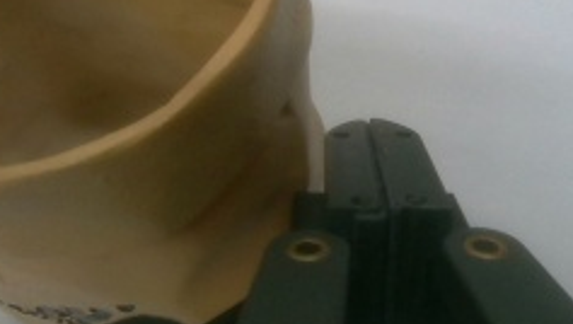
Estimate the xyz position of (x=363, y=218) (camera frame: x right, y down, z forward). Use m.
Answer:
(0.011, 0.008, 0.075)

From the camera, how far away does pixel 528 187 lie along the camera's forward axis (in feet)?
0.414

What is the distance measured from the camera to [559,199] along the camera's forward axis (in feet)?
0.405

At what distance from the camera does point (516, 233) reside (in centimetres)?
12.1

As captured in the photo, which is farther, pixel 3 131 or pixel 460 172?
pixel 460 172

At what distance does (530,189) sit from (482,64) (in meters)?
0.042

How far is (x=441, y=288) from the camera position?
70mm

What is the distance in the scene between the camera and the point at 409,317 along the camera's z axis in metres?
0.077

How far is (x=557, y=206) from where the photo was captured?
123mm

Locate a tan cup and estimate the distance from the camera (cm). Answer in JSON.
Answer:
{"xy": [88, 66], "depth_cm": 12.8}

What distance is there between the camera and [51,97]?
12.4 cm

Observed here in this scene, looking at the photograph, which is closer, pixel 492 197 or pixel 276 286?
pixel 276 286

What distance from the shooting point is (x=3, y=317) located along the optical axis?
13.1 centimetres

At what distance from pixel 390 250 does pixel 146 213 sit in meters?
0.035

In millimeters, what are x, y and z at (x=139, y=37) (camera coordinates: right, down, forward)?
(-33, -28, 118)

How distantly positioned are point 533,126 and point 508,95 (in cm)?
1.2

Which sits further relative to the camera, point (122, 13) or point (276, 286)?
point (122, 13)
